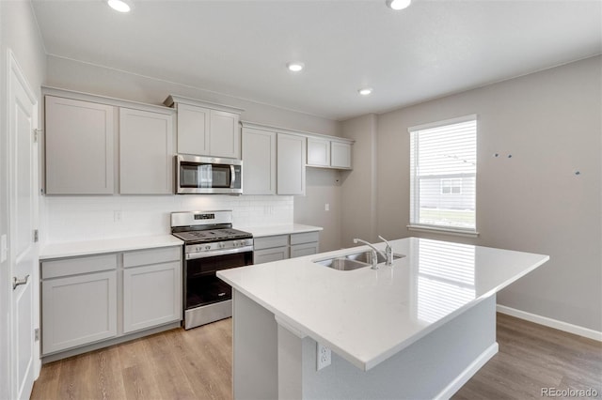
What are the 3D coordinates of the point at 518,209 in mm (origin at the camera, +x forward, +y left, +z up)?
(3186, -2376, -108)

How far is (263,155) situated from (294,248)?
1.28m

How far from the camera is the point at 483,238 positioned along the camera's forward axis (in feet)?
11.4

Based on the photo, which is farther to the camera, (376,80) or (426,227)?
(426,227)

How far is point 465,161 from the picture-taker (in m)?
3.65

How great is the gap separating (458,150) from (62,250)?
4303mm

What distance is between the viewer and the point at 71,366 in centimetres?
229

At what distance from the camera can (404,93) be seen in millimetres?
3703

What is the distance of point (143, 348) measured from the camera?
257 centimetres

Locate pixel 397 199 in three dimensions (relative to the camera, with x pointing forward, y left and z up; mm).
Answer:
(4367, -1442, 7)

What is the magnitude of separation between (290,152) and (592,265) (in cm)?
343

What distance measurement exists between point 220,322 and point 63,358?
129cm

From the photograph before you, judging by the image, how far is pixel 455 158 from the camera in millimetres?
3744

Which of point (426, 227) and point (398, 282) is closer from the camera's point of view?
point (398, 282)

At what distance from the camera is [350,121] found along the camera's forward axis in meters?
4.98

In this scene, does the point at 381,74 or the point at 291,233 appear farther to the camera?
the point at 291,233

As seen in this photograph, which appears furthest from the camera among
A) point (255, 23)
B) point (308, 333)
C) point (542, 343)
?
point (542, 343)

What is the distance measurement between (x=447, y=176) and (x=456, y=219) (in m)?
0.56

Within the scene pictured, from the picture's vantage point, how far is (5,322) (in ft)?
4.45

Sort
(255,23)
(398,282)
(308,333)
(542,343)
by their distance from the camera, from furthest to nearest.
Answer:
(542,343), (255,23), (398,282), (308,333)

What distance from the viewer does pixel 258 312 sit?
5.30ft

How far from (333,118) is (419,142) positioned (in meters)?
1.52

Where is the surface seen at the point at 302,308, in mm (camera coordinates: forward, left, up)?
(1234, -6, -459)
